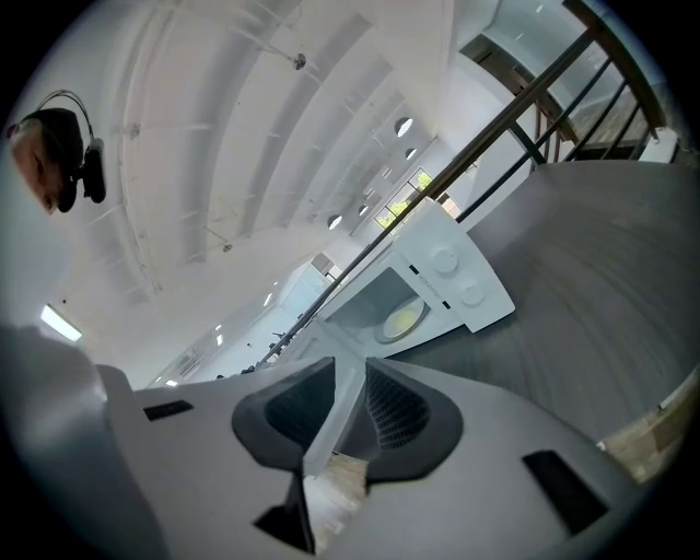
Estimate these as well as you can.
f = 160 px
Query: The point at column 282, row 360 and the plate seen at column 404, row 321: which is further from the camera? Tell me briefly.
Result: The plate seen at column 404, row 321.
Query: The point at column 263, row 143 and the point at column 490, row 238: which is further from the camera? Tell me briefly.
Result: The point at column 263, row 143.
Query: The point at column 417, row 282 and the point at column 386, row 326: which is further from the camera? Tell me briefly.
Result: The point at column 386, row 326.
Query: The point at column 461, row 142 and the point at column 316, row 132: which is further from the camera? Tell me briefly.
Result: The point at column 461, row 142.
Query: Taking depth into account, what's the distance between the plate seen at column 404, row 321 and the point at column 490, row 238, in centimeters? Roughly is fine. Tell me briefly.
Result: Around 42cm.
